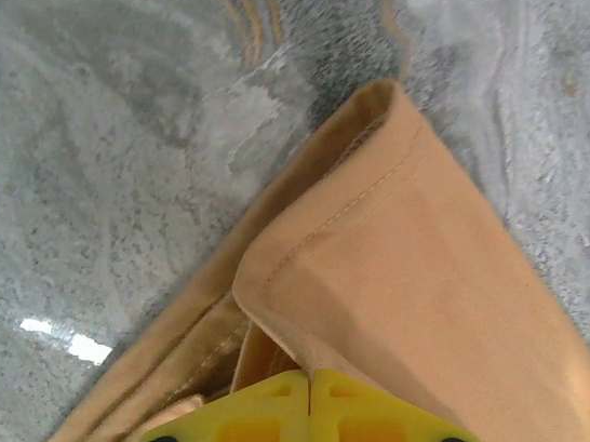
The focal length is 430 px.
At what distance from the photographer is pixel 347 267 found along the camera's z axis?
12.8 cm

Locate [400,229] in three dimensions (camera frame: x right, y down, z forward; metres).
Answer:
(0.033, 0.003, 0.132)

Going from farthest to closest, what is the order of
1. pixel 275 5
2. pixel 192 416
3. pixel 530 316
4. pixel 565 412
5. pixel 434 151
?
pixel 565 412
pixel 530 316
pixel 434 151
pixel 275 5
pixel 192 416

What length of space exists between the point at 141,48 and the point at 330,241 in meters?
0.07

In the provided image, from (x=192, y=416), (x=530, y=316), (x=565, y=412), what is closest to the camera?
(x=192, y=416)

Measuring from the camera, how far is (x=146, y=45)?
96 mm

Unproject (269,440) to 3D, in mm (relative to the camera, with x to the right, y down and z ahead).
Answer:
(-4, 37, 71)

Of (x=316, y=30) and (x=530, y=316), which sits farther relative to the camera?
(x=530, y=316)

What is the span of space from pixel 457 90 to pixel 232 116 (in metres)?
0.07

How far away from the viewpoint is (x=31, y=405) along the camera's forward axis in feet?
0.37

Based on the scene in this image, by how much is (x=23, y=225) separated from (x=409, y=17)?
0.11 m

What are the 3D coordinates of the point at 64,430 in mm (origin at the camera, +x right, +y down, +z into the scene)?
(-63, 57, 114)

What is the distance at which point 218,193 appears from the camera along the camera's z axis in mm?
112

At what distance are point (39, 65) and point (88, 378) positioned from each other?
80 mm

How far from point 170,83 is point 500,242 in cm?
12.3

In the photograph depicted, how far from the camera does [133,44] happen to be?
0.10m

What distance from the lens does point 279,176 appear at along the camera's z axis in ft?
0.38

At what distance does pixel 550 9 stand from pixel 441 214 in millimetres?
71

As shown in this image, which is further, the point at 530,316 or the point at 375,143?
the point at 530,316

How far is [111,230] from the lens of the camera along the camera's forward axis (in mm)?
105

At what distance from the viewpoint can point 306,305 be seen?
123mm

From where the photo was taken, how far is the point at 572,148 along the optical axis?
15.2cm

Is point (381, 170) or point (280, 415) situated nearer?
point (280, 415)
